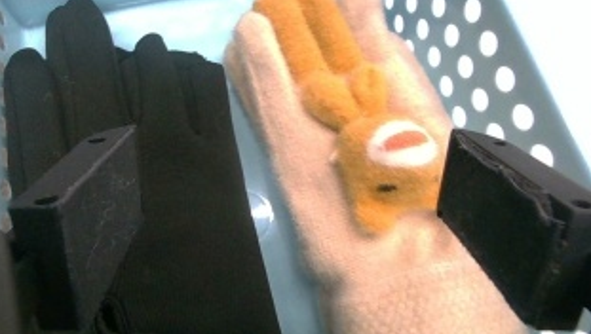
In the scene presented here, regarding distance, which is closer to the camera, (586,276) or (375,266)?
(586,276)

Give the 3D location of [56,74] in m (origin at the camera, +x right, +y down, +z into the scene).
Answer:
(-0.108, -0.041, 0.177)

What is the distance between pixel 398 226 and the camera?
154mm

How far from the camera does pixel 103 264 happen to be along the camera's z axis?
3.19 inches

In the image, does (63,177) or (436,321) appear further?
(436,321)

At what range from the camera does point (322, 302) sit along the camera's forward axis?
156 millimetres

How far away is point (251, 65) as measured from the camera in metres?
0.191

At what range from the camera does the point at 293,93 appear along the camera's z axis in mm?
179

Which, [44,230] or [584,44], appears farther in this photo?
[584,44]

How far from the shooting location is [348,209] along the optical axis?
15.5cm

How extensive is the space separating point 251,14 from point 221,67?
31mm

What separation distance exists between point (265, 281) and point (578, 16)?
24.0 cm

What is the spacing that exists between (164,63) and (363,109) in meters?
0.089

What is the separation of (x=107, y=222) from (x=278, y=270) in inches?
4.29

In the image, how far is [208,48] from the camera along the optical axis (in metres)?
0.217

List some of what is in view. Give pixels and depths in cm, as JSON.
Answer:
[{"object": "basket wall", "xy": [479, 40], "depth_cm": 16.0}, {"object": "black glove", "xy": [177, 249], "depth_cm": 15.4}, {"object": "orange plush animal", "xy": [377, 164], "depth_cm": 14.5}, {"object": "cream fleece glove", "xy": [396, 315], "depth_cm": 14.4}]

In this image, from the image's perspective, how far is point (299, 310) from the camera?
178 millimetres

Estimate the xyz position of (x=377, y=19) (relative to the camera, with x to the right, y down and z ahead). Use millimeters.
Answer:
(38, -69, 194)
